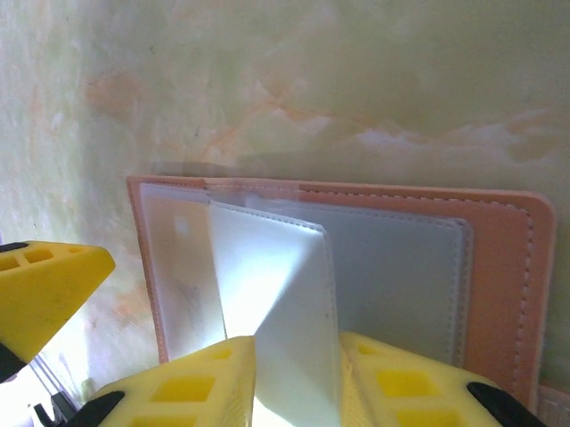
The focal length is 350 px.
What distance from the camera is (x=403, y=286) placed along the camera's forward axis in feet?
0.284

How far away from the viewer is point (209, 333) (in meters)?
0.148

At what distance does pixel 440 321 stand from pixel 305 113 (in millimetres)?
65

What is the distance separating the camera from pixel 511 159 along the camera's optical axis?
0.225ft

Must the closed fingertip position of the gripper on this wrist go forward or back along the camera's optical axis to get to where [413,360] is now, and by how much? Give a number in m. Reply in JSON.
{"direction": "back", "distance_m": 0.020}

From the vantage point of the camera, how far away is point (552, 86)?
62mm

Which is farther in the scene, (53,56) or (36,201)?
(36,201)

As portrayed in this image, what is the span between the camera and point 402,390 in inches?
2.82

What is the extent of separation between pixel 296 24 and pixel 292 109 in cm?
2.3

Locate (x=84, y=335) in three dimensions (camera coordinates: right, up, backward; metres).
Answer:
(-0.173, -0.104, -0.292)

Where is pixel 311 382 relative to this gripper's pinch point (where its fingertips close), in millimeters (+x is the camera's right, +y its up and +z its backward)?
(5, -15, -12)

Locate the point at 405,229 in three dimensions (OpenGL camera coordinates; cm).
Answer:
(2.9, -0.4, -8.4)

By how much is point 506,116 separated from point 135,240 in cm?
17.7

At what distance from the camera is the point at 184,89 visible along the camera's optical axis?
0.437 feet

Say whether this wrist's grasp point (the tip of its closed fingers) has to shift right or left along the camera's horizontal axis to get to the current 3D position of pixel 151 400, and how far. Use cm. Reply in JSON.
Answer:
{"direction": "left", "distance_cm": 2.6}

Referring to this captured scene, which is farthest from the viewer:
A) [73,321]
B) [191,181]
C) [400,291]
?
[73,321]

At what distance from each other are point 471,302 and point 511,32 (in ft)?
0.182

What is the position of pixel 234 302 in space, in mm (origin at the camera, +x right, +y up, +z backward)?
(-19, -32, -126)

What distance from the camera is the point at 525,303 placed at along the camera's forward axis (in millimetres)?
72

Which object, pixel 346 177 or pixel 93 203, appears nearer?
pixel 346 177

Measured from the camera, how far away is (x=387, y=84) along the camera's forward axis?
0.082 metres

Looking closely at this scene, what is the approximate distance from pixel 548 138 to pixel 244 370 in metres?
0.078

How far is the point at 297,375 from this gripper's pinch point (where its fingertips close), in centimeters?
2.1

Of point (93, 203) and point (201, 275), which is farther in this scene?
point (93, 203)

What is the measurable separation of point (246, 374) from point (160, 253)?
0.099 meters

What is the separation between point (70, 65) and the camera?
0.199m

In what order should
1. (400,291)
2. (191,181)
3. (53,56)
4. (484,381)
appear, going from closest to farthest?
(484,381) < (400,291) < (191,181) < (53,56)
